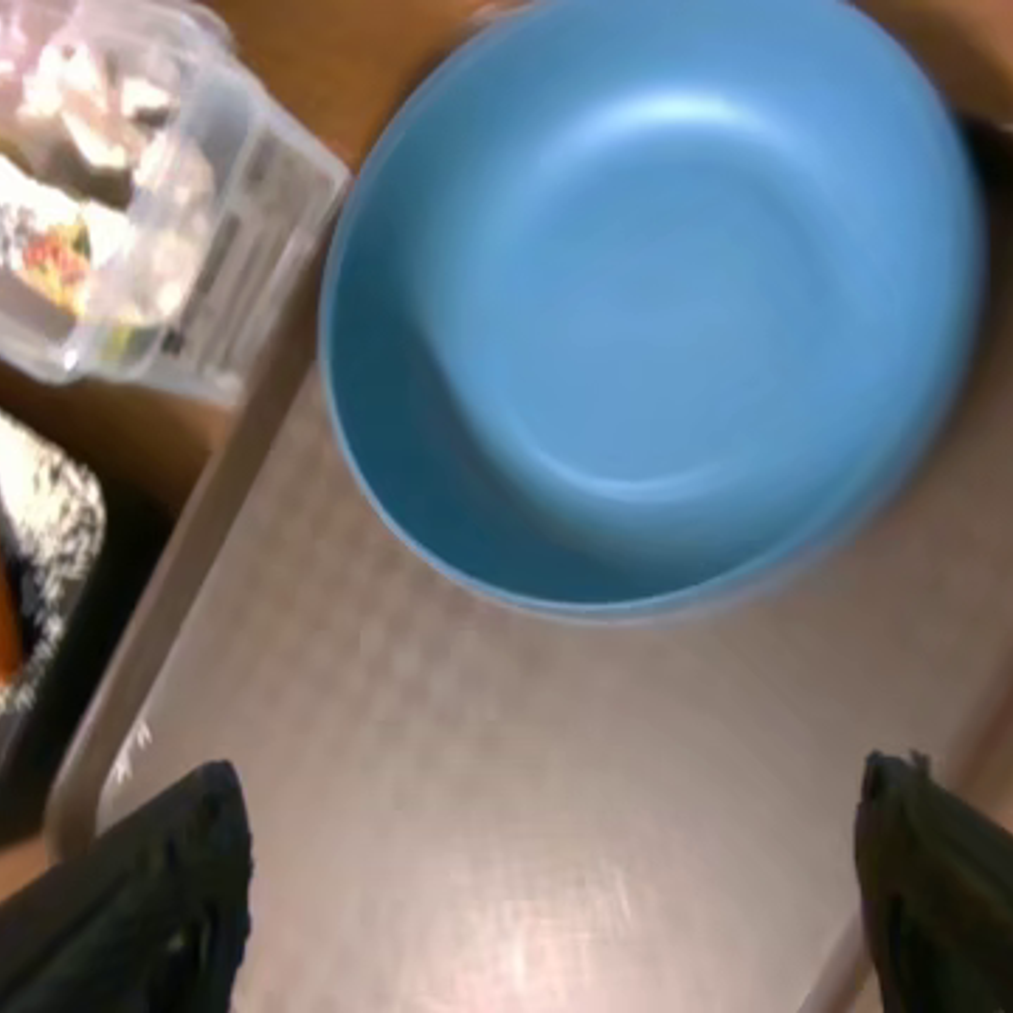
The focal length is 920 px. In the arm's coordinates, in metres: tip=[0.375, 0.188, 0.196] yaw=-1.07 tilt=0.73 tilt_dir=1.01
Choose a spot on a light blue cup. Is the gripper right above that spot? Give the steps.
Light blue cup: pixel (648, 285)
Where the gripper would land: (804, 737)
Error right in the image: about -0.044 m
Error up in the image: about 0.152 m
Image right, in the arm's axes = (cos(yaw), sin(yaw)) = (cos(-1.07), sin(-1.07)) = (0.480, -0.877)
Image up, in the arm's axes = (-sin(yaw), cos(yaw)) = (0.877, 0.480)
Move = error right * image right + error up * image up = -0.044 * (0.480, -0.877) + 0.152 * (0.877, 0.480) = (0.112, 0.112) m
Goal = tip + move = (0.375, 0.188) + (0.112, 0.112) = (0.487, 0.300) m
Distance to move = sqrt(0.112^2 + 0.112^2) = 0.158 m
Lined up (within 0.02 m)? 0.158 >= 0.02, so no
